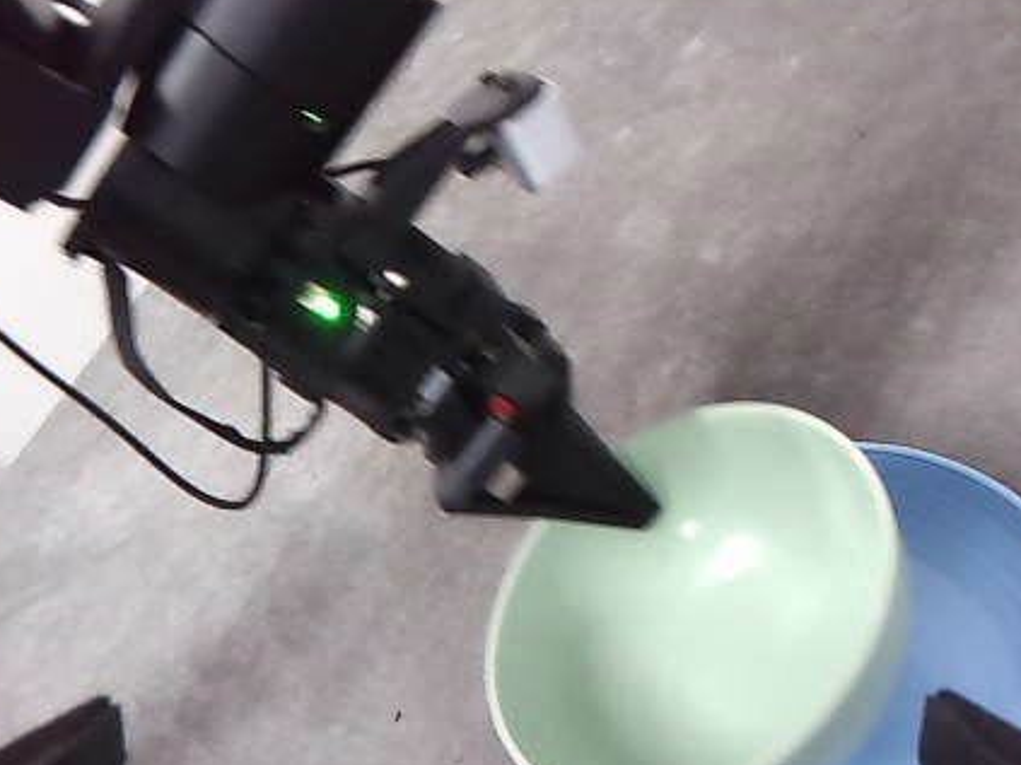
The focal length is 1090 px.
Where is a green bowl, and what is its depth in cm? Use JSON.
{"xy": [686, 664], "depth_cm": 37.4}
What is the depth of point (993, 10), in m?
0.528
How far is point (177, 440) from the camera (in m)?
0.709
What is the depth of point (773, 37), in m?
0.611
